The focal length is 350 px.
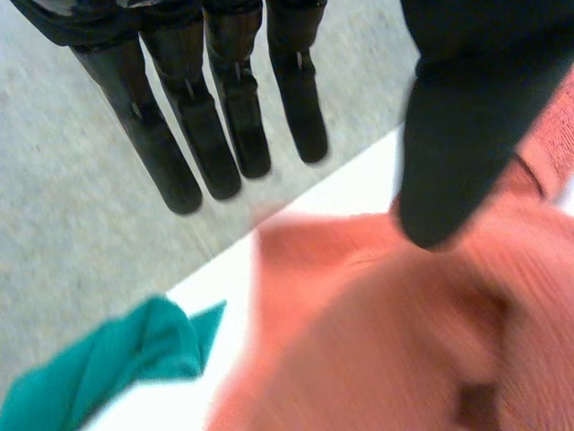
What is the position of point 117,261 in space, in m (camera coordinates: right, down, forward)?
(-0.298, 0.075, 0.611)

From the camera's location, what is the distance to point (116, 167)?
611mm

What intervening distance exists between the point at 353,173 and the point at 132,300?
48.8 centimetres

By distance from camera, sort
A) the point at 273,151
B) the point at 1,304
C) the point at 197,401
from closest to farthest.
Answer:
the point at 197,401, the point at 1,304, the point at 273,151

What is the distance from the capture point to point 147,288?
25.04 inches

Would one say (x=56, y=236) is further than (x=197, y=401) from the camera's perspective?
Yes

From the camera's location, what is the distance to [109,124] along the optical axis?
60.6cm

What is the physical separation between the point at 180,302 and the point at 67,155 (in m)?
0.305

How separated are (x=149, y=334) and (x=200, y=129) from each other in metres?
0.309

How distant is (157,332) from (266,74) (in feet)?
1.902

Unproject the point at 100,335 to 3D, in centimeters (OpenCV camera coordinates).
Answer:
(-20.0, 12.5, 37.3)

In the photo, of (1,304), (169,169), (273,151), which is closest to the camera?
(169,169)

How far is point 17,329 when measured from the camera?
0.543 metres

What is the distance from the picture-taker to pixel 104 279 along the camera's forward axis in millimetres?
601

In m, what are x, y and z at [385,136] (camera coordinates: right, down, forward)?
(0.252, -0.211, 0.910)

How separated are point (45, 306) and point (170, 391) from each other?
36.3cm

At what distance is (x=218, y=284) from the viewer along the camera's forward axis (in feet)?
1.769

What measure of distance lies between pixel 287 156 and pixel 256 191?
10.9 centimetres

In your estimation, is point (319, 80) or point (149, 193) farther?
point (319, 80)

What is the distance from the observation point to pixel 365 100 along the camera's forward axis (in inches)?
34.80

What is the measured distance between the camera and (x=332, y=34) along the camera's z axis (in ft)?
2.739

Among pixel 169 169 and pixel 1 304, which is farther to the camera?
pixel 1 304

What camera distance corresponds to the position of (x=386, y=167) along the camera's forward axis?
644 millimetres
